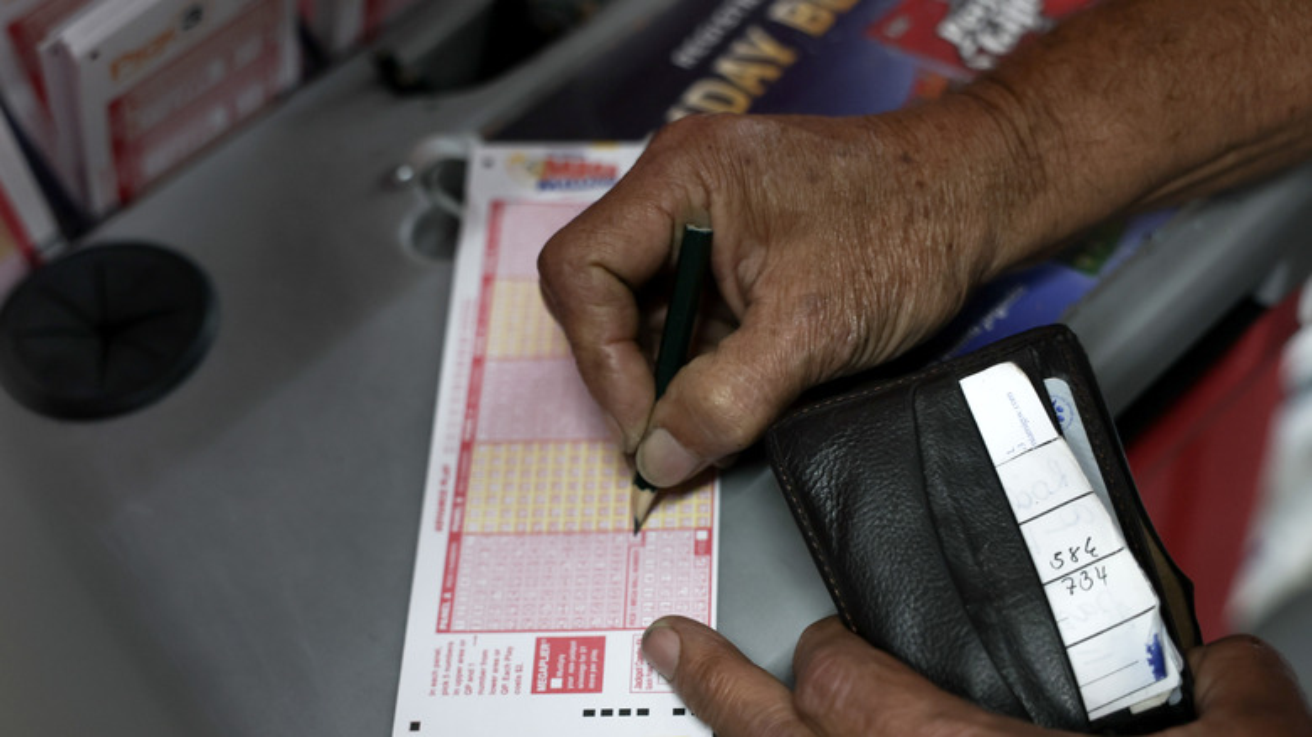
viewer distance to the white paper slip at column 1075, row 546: 45 centimetres.
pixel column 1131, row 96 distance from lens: 54 centimetres.
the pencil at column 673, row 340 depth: 50 centimetres.
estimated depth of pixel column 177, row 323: 55 centimetres.
